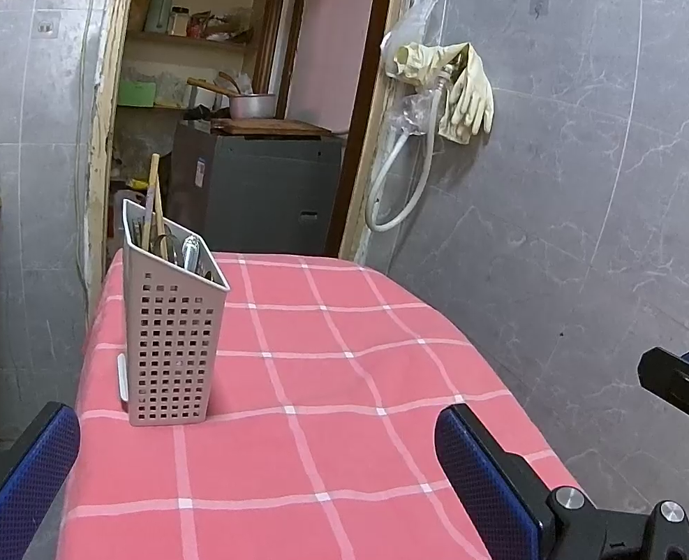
Query: Is it the case that pixel 90,159 is closer to the camera than pixel 216,422? (yes/no)
Result: No
Query: i need the depth for pixel 15,292
Result: Approximately 800 millimeters
Query: Compute the depth difference, pixel 179,211 minus pixel 7,438.
Result: Approximately 654 millimeters
Query: Which lies at the greater depth: pixel 95,202 or pixel 386,288?
Result: Pixel 95,202
